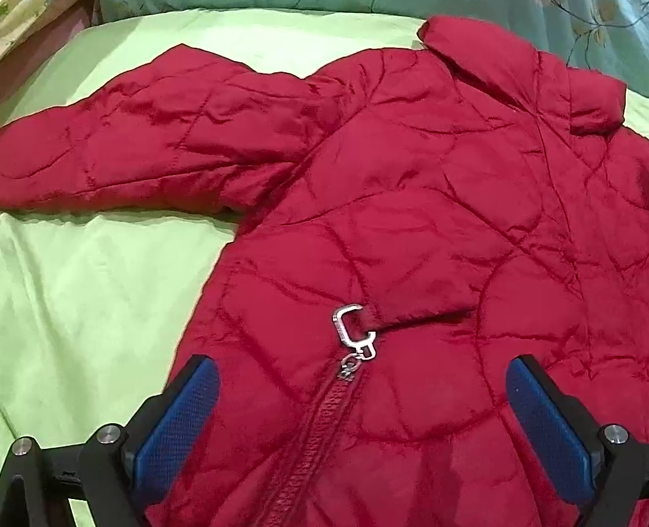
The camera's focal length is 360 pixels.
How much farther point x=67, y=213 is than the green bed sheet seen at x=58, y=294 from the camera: 1.8 inches.
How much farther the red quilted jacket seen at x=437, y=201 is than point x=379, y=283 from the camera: 1.3 inches.
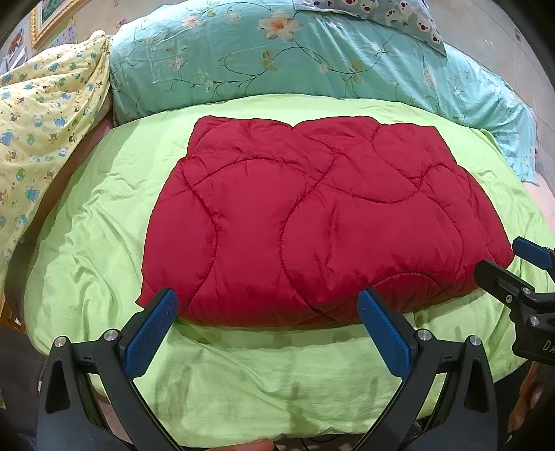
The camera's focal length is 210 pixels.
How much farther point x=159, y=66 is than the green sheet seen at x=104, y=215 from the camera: 4.8 inches.
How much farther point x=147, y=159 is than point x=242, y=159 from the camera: 7.3 inches.
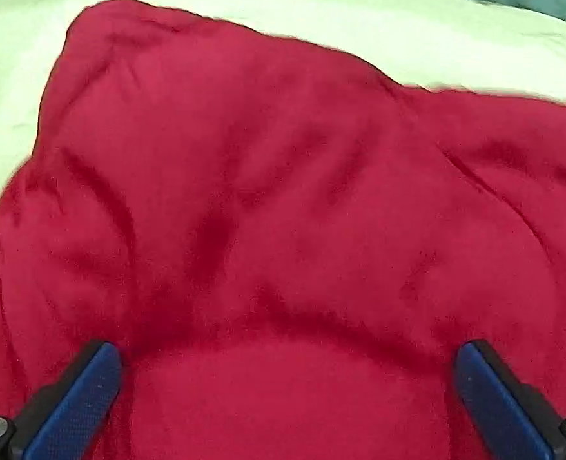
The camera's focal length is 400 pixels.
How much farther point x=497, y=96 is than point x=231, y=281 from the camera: 2.3 inches.
